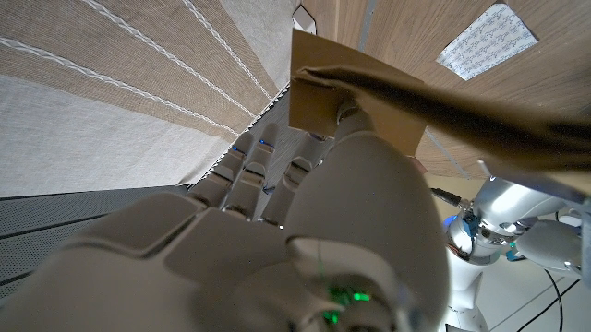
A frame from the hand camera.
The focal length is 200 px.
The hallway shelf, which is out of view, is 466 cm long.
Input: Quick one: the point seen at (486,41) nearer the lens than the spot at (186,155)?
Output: yes
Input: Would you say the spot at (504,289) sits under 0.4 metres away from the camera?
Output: no
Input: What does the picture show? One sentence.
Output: A grey robotic hand is close to the camera beside a piece of brown cardboard, with striped fabric, a wood-grain surface and part of a white robot arm around it.
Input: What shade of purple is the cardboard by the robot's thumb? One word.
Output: Brown
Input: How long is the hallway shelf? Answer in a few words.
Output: 466 cm
